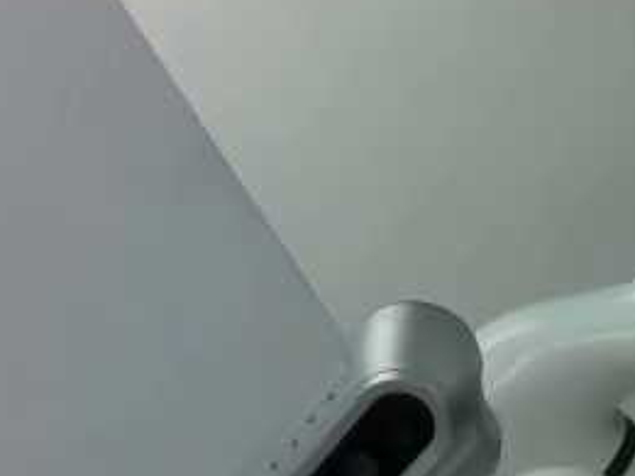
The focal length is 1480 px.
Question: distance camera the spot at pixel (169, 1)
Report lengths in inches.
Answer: 94.8in

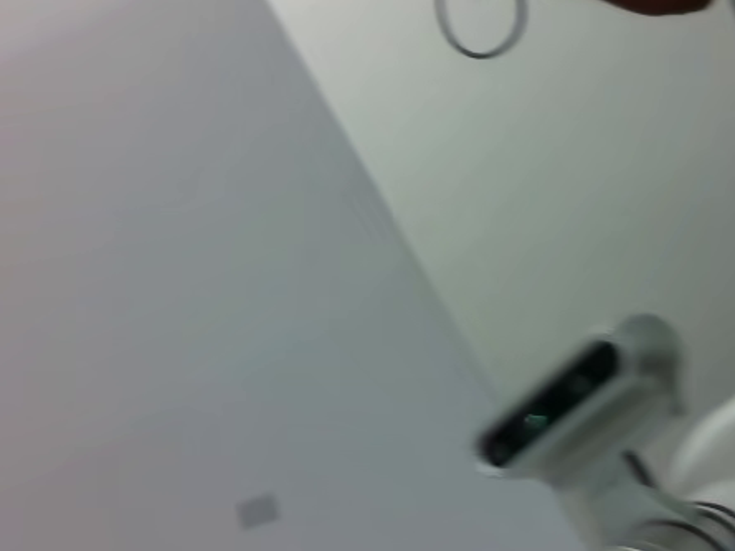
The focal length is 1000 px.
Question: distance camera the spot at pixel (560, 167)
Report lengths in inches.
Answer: 95.2in

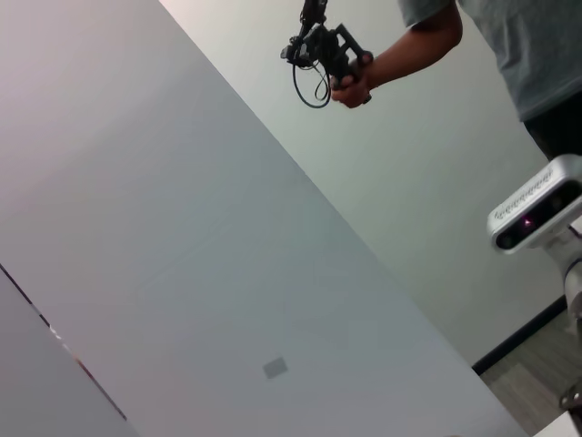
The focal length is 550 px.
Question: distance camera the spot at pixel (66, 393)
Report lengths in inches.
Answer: 29.5in

